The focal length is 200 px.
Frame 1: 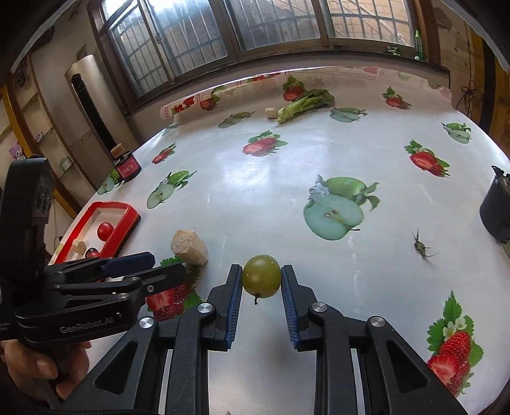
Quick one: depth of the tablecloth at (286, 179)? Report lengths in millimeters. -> About 235mm.
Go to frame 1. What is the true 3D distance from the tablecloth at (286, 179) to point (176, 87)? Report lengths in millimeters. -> About 1595mm.
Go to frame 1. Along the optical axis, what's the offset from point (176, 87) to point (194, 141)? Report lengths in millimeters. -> About -815mm.
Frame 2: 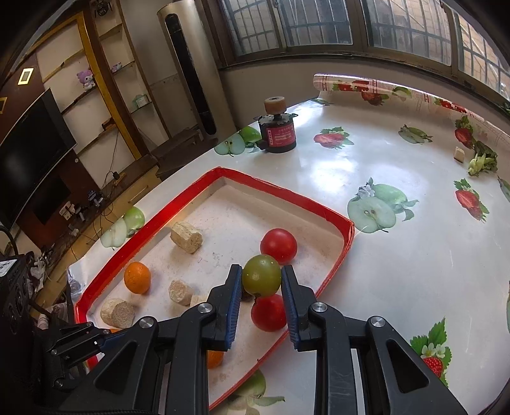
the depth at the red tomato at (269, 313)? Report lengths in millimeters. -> About 127mm.
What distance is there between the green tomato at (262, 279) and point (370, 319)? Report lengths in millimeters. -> About 64mm.
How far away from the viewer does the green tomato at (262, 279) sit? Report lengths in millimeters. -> About 110mm.
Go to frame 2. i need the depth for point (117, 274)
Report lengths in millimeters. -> About 201mm.
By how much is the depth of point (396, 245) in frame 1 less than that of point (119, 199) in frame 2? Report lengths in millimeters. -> 1190mm.
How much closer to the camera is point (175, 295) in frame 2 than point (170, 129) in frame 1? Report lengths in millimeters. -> 379mm.
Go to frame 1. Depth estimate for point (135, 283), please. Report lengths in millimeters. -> About 100mm.
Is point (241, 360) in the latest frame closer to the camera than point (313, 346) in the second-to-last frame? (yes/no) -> No.
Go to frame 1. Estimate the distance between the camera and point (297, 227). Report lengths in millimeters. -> About 186mm.
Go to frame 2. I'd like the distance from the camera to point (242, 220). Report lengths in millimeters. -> About 227mm.
